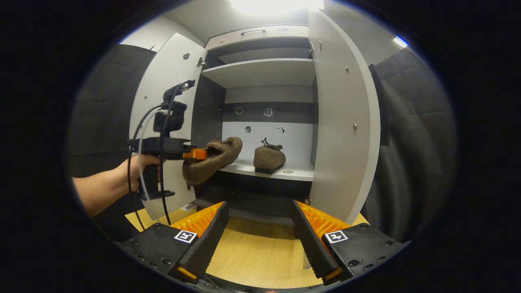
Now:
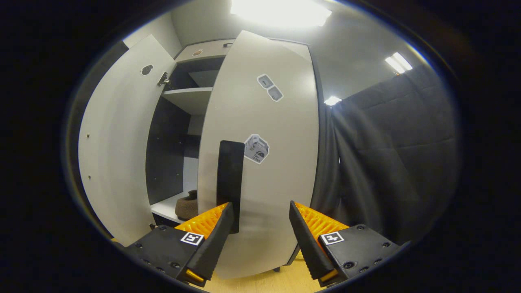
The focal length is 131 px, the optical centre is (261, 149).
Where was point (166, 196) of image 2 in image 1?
hidden
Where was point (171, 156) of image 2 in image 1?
[212, 120]
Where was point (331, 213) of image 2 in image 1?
hidden
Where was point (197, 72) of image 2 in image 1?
[224, 55]
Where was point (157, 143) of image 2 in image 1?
[201, 108]
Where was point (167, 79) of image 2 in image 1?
[203, 62]
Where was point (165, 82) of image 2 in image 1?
[202, 64]
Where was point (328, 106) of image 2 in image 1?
hidden
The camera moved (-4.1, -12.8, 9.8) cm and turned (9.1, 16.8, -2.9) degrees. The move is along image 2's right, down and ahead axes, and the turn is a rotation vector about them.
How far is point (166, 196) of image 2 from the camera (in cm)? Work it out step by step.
Match in image 1: hidden, so can't triangulate
Estimated depth ~ 41.4 cm
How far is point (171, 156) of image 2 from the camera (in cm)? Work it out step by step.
Match in image 1: (212, 120)
Lens distortion: too large to triangulate
Estimated depth ~ 47.1 cm
